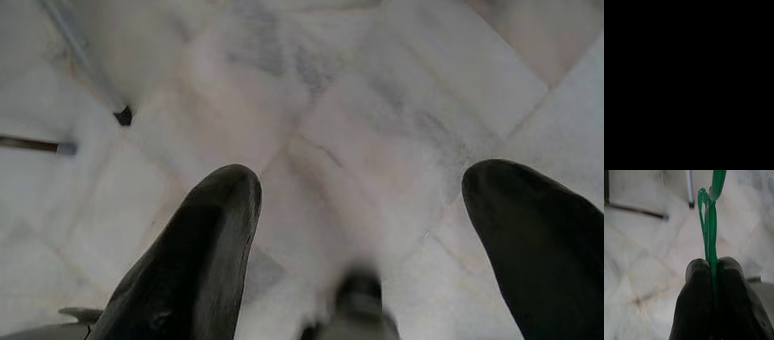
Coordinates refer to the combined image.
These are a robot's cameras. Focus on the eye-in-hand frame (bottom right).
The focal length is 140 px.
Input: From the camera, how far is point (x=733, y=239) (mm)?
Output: 619 mm
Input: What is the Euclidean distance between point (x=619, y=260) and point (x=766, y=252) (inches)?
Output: 26.6 in
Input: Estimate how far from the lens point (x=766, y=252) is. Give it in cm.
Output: 60.2 cm
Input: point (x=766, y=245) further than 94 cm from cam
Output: no
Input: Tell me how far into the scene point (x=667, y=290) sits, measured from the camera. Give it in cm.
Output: 67.0 cm
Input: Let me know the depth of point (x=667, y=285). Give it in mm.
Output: 669 mm
